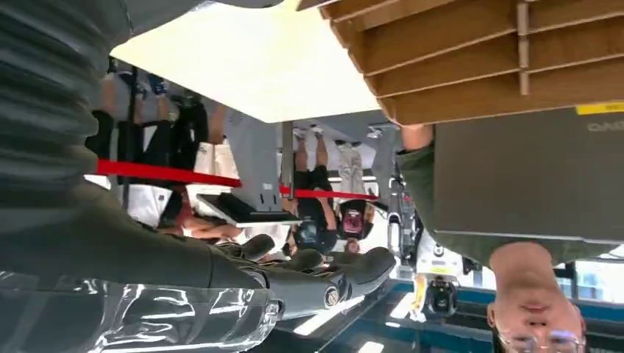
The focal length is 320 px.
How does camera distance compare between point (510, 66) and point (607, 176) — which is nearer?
point (510, 66)

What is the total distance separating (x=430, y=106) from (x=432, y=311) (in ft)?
7.933

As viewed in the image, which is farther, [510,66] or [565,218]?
[565,218]

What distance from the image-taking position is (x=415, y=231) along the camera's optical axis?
2.355 m

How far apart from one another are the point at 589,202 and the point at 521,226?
2.38 inches

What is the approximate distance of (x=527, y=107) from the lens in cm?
22.8

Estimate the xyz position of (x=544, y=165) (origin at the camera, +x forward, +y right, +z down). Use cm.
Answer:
(31.7, 23.4, -1.4)

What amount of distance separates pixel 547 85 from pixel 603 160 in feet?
0.458

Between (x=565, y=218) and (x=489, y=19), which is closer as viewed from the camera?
(x=489, y=19)

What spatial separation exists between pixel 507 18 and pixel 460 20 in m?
0.028

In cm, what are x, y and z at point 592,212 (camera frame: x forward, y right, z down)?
(29.0, 25.9, 3.1)

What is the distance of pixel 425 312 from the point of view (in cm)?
228.1

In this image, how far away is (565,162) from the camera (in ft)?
1.019

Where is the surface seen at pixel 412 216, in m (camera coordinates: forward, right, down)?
(2.358, 0.743, 0.281)

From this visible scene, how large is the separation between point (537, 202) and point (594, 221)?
45 millimetres

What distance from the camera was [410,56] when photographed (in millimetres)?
224

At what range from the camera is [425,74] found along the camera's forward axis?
0.800 ft

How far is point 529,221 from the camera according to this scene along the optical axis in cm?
30.9

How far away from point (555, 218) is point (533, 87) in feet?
0.478

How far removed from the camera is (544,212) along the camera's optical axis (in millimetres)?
306

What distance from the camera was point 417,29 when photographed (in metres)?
0.225
